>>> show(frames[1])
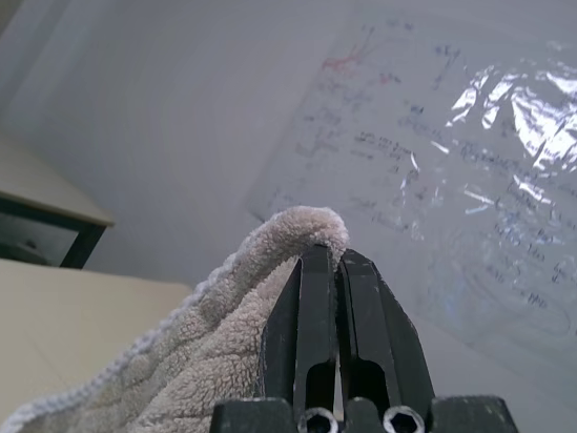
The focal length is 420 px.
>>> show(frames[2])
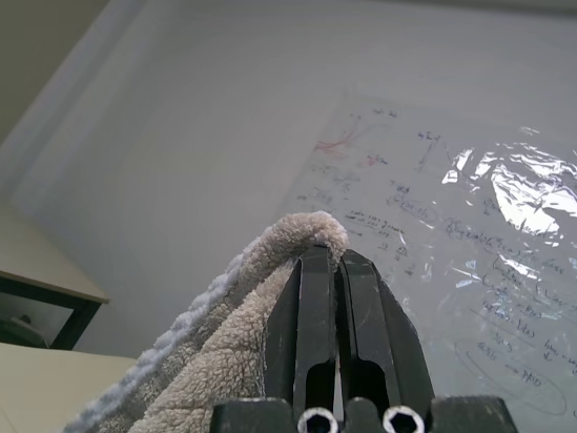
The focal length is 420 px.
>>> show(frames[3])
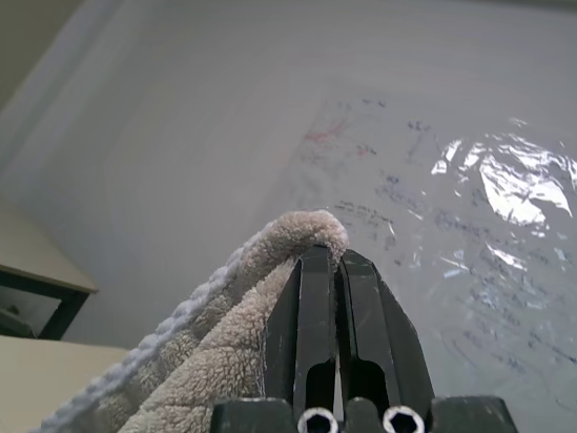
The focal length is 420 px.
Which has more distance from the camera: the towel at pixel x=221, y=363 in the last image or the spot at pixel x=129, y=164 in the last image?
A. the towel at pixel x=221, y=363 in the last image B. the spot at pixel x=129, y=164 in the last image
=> B
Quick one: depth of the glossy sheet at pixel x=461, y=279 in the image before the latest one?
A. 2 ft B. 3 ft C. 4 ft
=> C
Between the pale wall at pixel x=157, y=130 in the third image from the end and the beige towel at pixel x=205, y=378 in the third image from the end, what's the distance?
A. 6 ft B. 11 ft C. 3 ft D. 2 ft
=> A
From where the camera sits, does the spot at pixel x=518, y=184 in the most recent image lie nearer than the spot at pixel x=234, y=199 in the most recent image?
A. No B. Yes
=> B
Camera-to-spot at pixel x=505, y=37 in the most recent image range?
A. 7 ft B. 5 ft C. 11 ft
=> B
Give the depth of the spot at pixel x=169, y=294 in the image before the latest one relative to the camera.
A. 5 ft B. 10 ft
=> A
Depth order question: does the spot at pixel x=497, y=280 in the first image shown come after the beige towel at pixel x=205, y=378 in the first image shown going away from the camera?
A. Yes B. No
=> A
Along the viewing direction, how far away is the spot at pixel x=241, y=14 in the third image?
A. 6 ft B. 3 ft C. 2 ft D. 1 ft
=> A
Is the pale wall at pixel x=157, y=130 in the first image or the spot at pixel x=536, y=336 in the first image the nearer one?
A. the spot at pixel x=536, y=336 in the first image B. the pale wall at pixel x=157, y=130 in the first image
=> A
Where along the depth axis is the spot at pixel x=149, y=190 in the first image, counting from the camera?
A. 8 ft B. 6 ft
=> B
